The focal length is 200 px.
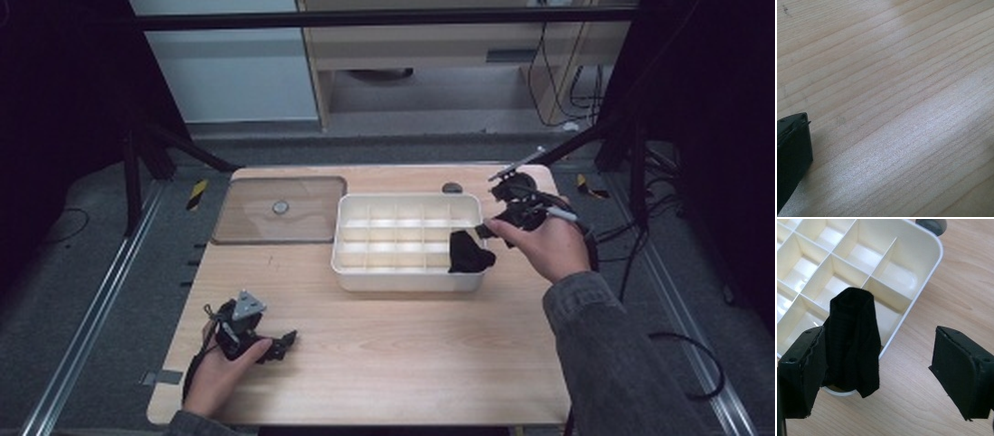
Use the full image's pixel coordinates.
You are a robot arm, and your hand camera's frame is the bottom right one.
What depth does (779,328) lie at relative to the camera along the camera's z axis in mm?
213

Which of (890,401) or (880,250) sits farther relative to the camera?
(880,250)

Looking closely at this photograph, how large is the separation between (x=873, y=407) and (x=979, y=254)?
0.274m

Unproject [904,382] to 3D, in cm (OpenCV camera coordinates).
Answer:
(2.4, 7.0, 25.6)

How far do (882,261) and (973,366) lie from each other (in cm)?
20.6

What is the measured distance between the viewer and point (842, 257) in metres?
0.273

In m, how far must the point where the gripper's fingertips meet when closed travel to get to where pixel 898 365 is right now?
0.155

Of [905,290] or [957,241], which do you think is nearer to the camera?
[905,290]

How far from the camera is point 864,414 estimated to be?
0.240 meters

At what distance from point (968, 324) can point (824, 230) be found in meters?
0.254

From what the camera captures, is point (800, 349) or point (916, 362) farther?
point (916, 362)

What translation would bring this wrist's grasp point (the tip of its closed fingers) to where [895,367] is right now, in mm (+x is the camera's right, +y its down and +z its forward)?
(16, 46, 146)

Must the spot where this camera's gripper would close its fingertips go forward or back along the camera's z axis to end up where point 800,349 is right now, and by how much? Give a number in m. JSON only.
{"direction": "back", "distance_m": 0.038}

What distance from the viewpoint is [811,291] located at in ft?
0.793

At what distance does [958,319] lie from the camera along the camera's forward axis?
28.5 cm

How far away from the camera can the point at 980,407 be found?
2.91 inches

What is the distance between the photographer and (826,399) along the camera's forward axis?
23.9 centimetres

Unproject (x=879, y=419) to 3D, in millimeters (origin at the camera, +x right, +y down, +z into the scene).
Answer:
(-8, 113, 241)

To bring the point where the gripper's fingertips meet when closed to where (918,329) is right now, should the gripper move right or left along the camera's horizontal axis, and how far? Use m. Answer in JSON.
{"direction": "right", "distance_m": 0.048}

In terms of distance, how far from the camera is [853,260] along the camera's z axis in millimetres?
287

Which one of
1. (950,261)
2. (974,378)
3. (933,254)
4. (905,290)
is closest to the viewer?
(974,378)

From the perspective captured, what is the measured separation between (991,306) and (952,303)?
0.057 meters

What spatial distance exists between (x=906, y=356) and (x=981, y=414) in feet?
0.621

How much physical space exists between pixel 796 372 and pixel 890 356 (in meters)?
0.201

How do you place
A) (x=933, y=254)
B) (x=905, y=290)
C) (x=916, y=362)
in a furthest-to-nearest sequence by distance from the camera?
(x=905, y=290)
(x=916, y=362)
(x=933, y=254)

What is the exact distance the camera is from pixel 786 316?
21.2 cm

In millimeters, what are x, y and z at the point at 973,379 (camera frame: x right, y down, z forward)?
(30, 18, 72)
